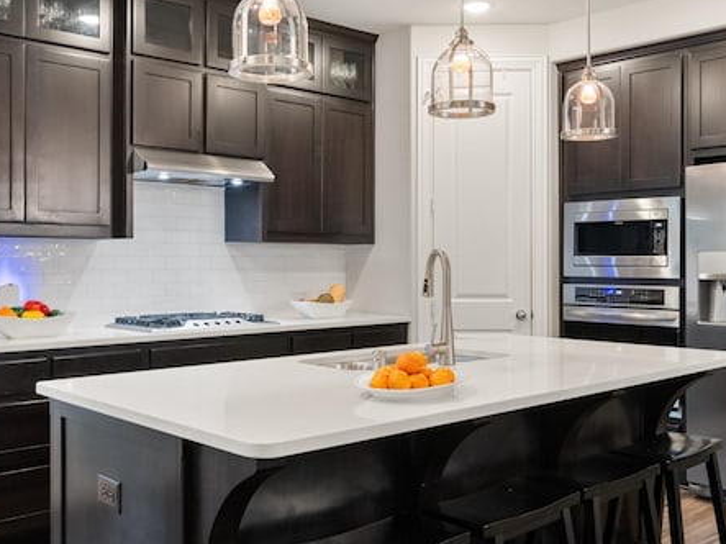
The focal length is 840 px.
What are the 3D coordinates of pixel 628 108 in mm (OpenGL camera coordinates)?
(1538, 945, -4788)

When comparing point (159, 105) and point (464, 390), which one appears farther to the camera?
point (159, 105)

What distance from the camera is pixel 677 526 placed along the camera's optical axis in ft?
9.27

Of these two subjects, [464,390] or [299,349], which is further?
[299,349]

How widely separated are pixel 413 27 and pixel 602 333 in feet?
7.14

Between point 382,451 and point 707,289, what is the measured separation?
2.69m

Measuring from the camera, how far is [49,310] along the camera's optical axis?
3.94 metres

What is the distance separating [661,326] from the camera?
4546 millimetres

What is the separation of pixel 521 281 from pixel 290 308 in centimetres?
147

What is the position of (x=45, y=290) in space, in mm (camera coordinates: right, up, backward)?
(-1596, -94, -4287)

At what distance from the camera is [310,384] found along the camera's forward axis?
240 centimetres

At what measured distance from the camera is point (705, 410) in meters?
4.28

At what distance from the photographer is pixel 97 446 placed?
88.0 inches

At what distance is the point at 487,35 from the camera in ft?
16.8

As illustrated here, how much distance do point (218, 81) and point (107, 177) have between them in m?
0.84

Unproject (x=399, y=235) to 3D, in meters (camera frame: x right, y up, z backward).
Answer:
(0.23, 0.23, -5.24)

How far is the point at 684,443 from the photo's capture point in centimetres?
305

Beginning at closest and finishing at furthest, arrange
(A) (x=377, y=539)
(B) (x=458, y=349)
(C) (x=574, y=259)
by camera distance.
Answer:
(A) (x=377, y=539)
(B) (x=458, y=349)
(C) (x=574, y=259)

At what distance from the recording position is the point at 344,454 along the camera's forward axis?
2.22m

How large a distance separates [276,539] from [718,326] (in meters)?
2.99

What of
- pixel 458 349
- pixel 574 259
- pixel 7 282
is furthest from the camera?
pixel 574 259

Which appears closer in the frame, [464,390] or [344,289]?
[464,390]

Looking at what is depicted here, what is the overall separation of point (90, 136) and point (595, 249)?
2.85m
